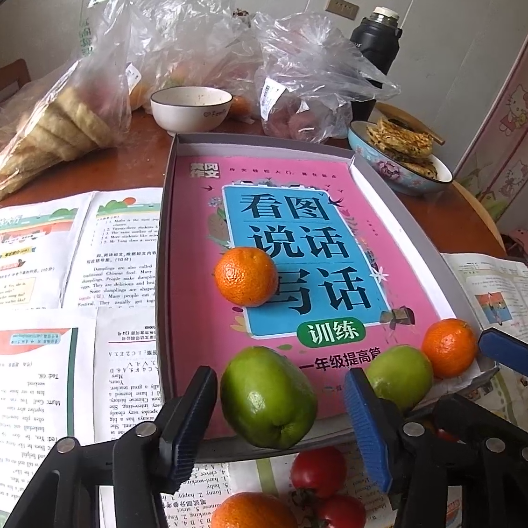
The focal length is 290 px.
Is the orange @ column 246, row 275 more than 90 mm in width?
No.

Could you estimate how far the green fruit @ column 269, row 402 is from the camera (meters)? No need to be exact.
Approximately 0.10 m.

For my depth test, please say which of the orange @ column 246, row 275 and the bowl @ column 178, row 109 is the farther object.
The bowl.

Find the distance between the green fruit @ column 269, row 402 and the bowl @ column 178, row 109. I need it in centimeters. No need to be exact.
Approximately 34 cm.

